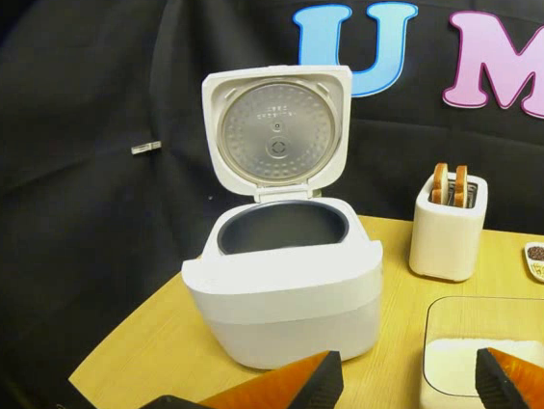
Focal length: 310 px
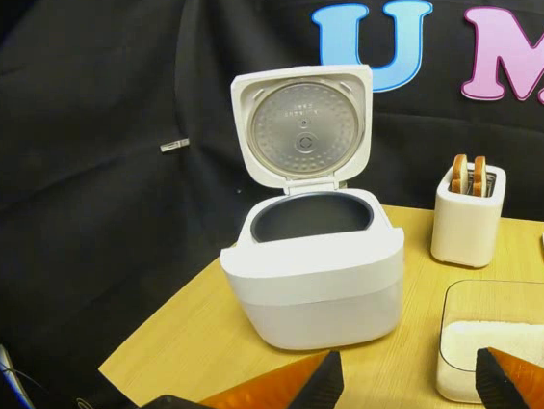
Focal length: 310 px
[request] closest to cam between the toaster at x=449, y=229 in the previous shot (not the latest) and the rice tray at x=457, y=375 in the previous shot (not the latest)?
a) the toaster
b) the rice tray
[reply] b
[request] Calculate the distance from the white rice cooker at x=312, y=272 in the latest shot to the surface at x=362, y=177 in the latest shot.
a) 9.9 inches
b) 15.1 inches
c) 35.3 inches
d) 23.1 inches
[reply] d
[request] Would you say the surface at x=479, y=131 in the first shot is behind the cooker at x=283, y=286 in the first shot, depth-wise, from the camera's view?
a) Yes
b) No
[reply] a
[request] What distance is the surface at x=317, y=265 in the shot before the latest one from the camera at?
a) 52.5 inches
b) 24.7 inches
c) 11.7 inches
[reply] c
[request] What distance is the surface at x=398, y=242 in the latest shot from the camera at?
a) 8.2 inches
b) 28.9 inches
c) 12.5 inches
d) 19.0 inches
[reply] c
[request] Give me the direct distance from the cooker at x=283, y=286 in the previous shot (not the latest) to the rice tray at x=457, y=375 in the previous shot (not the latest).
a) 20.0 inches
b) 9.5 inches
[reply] b
